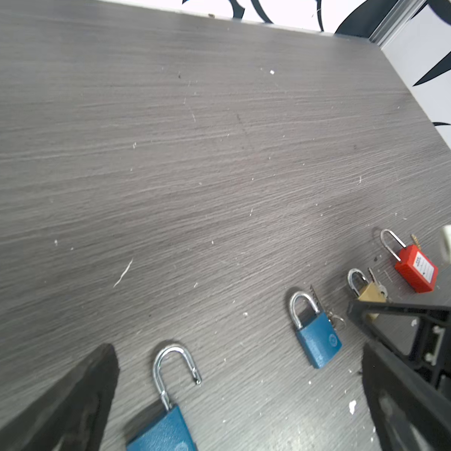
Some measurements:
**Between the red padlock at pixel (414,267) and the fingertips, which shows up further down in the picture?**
the fingertips

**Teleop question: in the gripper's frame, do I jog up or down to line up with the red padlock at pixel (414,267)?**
down

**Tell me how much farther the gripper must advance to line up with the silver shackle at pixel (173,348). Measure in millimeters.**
74

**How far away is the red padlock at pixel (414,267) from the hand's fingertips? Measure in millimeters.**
322

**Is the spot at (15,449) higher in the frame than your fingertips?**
no

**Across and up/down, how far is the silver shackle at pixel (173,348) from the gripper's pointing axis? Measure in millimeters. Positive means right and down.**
-48, 90

